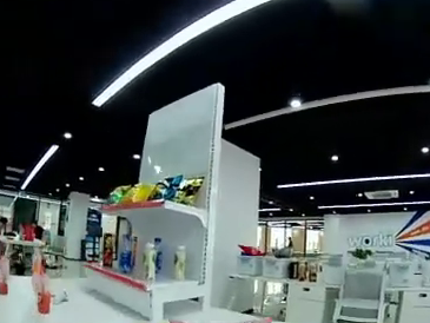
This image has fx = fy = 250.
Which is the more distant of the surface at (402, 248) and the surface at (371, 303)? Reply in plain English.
Probably the surface at (402, 248).
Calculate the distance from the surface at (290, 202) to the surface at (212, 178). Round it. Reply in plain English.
~4.8 m
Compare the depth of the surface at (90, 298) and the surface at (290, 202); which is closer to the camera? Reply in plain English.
Looks like the surface at (90, 298).
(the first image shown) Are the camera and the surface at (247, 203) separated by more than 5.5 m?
no
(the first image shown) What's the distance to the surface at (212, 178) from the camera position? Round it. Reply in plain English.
The surface at (212, 178) sits about 1.4 m away.
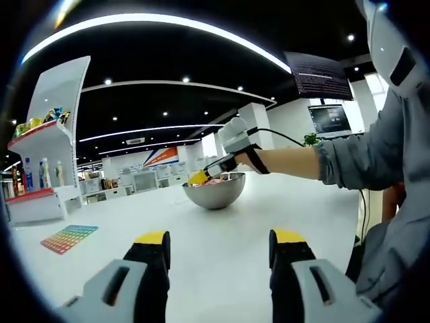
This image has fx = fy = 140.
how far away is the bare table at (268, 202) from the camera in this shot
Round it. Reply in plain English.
Around 0.4 m.
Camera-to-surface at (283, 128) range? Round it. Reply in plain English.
Estimated at 4.9 m.
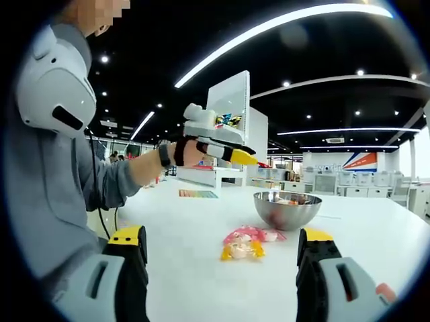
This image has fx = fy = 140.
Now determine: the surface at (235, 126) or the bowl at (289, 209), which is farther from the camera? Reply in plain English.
The surface at (235, 126).
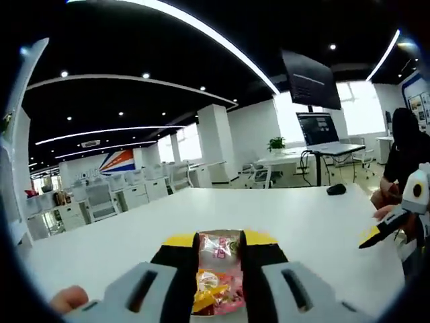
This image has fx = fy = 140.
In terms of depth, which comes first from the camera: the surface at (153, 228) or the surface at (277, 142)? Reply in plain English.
That's the surface at (153, 228).
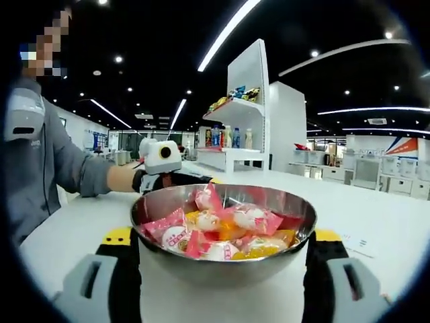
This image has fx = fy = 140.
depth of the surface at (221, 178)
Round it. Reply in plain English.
It's 0.7 m away.
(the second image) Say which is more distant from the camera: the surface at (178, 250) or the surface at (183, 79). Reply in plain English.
I think the surface at (183, 79).
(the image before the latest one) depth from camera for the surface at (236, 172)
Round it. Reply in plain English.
It's roughly 4.7 m from the lens.
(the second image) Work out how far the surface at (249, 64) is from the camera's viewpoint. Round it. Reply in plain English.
The depth is 2.6 m.
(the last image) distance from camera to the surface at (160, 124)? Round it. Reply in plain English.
Looks like 6.3 m.
